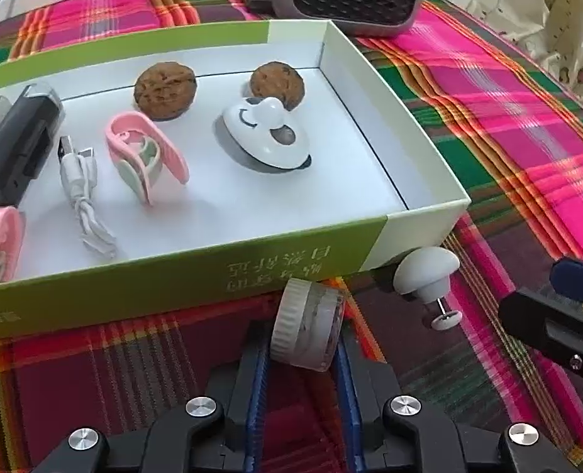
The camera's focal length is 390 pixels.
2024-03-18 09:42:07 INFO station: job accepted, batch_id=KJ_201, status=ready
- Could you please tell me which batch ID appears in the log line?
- KJ_201
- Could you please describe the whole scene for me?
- An open box with green sides and a white interior sits on a colourful plaid cloth, holding two walnut-like brown items, a pink clip-like item, a bundled white cable and a few other small things. Just outside the box are a pale, short cylindrical object and a white mushroom-shaped piece. Dark gripper parts with shiny screws show along the bottom edge.
- Is the point at (307, 330) farther from the camera than the plaid cloth at (521, 157)?
- No
- Report the depth value at the green-sided box at (149, 273).
- 0.105 m
- Tell me how far into the scene the white mushroom-shaped knob at (428, 273) sits, measured from the camera.
- 0.128 m
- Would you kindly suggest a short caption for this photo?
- A robot gripper reaches toward a small pale cylinder beside a box of odds and ends.
